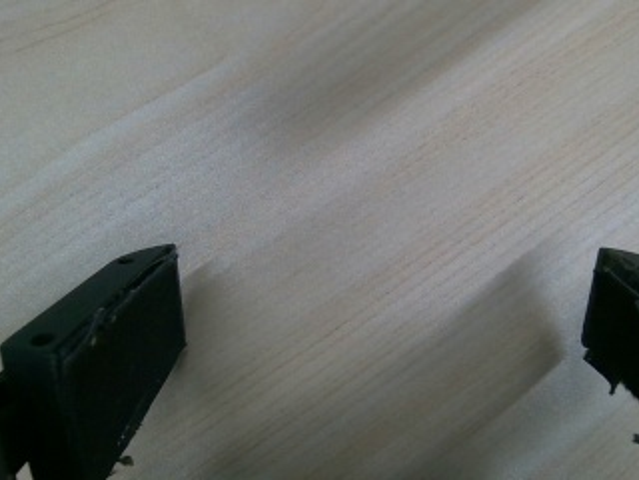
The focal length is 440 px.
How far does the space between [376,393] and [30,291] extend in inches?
3.44

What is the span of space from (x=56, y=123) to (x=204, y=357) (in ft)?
0.233

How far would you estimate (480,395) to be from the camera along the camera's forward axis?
10.4 cm

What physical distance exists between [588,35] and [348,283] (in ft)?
0.322

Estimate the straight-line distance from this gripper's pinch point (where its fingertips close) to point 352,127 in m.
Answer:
0.038

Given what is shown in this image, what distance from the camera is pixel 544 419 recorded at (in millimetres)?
103

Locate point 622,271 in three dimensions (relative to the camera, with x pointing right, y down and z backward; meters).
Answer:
(0.055, 0.006, -0.075)

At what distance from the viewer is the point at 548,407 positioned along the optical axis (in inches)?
4.07

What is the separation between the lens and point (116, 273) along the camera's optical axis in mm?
78

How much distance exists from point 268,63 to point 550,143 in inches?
3.11

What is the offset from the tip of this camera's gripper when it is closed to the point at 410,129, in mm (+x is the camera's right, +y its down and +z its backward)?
(8, -37, -2)

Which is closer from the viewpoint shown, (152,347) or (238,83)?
(152,347)

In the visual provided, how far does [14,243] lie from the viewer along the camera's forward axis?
11.0 centimetres

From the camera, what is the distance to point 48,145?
114 millimetres

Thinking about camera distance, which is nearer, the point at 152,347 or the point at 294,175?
the point at 152,347

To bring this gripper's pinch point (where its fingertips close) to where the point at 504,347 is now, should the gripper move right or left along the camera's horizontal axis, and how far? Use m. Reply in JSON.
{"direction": "right", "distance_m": 0.030}

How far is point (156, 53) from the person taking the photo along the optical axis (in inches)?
4.63

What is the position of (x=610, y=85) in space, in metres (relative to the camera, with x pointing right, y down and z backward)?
(0.081, -0.043, -0.116)

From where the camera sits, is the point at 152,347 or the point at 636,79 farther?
the point at 636,79

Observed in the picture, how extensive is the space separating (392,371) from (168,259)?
0.058m

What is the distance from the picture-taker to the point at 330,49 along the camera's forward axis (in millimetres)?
118

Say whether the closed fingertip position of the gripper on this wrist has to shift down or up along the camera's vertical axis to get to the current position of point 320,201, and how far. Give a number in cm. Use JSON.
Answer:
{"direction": "up", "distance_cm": 1.8}

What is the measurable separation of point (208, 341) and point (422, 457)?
0.191ft

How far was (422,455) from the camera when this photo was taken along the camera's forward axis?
102 mm

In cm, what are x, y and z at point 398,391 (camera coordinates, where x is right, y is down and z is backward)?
(1.9, 3.7, -10.4)
